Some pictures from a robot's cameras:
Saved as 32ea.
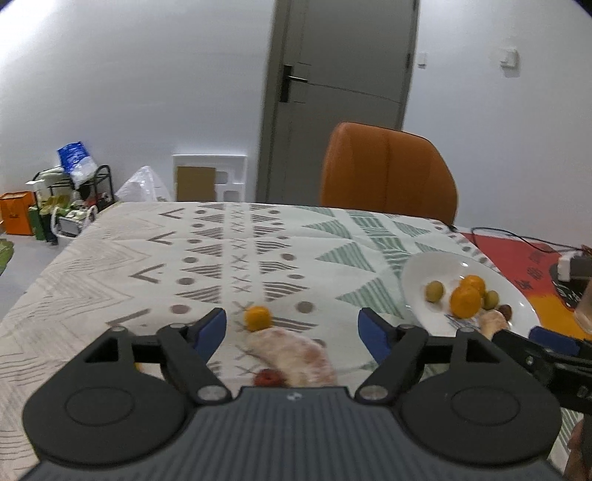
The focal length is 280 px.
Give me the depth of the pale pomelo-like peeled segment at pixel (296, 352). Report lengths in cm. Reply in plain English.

21.7 cm, roughly.

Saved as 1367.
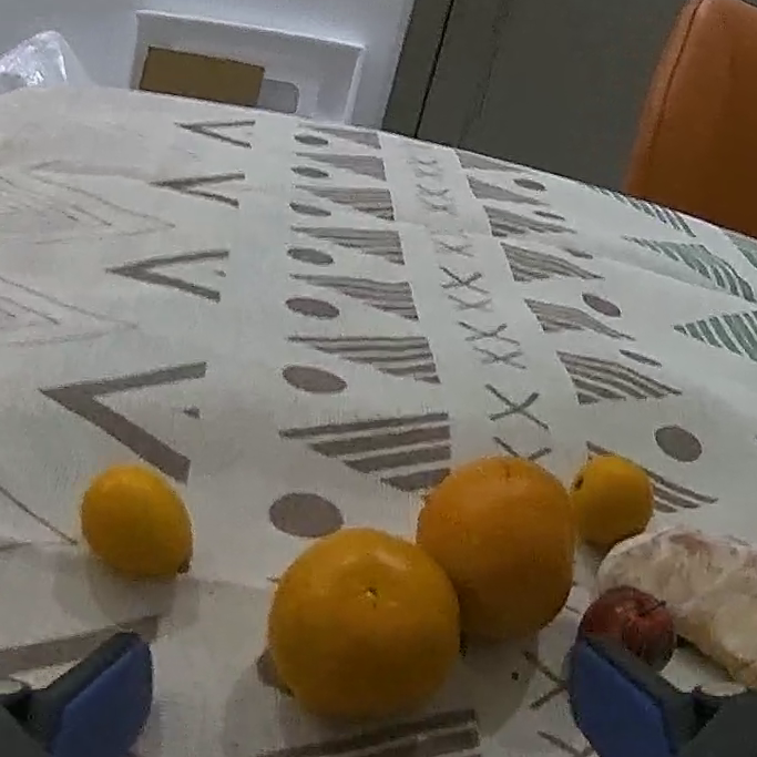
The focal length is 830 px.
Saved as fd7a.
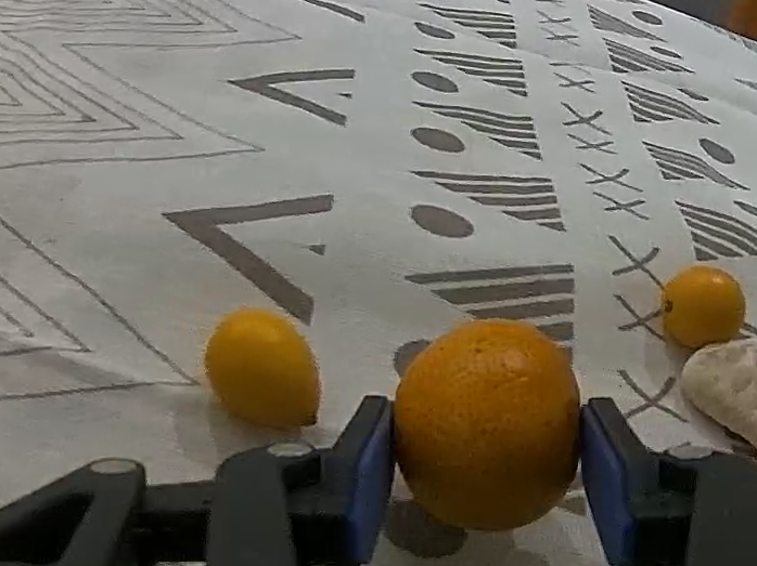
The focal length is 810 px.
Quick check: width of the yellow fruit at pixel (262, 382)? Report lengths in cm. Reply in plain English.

Just about 2.6 cm.

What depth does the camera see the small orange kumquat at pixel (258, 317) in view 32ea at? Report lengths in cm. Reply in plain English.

It's roughly 24.0 cm from the lens.

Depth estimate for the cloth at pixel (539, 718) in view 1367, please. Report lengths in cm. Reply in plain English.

Roughly 17.7 cm from the viewpoint.

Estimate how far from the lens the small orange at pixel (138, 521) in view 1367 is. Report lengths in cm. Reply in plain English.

17.4 cm, roughly.

